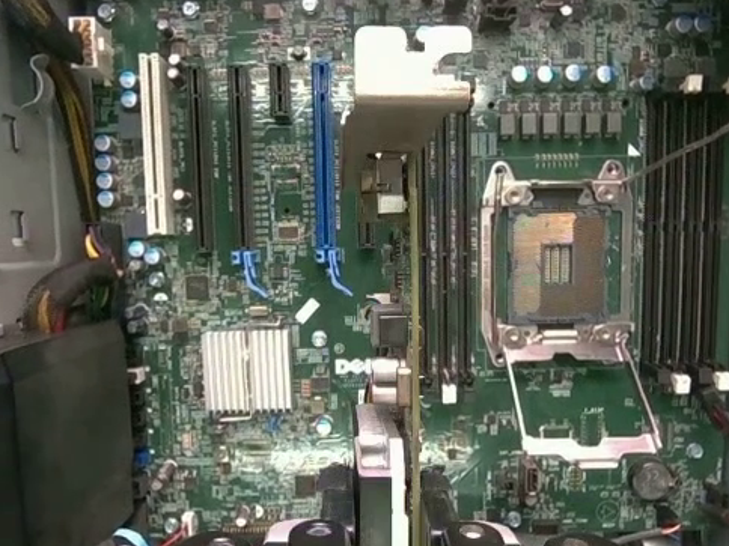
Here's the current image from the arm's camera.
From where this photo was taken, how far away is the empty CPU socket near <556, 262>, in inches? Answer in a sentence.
Looking through the camera, the empty CPU socket near <556, 262> is about 11.8 in away.

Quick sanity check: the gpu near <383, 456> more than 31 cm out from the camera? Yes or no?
No.

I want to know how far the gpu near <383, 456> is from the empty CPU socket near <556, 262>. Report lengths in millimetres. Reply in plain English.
Straight-line distance, the gpu near <383, 456> to the empty CPU socket near <556, 262>: 196 mm.

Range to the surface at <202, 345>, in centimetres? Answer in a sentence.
The surface at <202, 345> lies at roughly 29.7 cm from the camera.

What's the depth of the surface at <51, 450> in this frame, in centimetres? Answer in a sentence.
In camera coordinates, the surface at <51, 450> has a depth of 20.8 cm.

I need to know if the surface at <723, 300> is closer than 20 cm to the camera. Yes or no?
No.

